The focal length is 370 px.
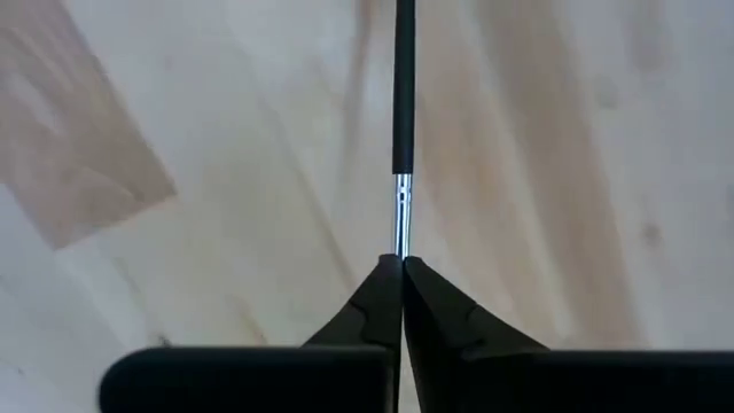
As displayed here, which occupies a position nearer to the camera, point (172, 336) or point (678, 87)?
point (172, 336)

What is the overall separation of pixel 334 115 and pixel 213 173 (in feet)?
0.164

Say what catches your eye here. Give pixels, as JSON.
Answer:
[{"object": "thin dark paint brush", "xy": [403, 92]}]

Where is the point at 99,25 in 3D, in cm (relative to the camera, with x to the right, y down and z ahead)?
(-8.8, -6.0, 12.1)

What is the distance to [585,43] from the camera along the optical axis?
6.28 inches

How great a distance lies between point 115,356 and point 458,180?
0.153m

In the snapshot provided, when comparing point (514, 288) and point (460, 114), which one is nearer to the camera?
point (460, 114)

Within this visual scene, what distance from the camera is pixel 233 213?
142 mm

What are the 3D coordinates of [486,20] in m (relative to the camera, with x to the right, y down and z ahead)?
(0.048, -0.076, 0.148)

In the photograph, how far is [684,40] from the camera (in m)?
0.170

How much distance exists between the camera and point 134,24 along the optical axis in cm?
12.3

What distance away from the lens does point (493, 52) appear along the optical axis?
15.2 cm

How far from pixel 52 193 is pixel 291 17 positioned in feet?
0.340

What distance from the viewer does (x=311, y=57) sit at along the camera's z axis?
13.7 cm

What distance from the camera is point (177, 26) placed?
0.126 meters

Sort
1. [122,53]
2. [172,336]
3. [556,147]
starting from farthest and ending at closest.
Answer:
[556,147] → [172,336] → [122,53]

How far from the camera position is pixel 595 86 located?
0.540 ft

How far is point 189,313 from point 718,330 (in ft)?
0.920
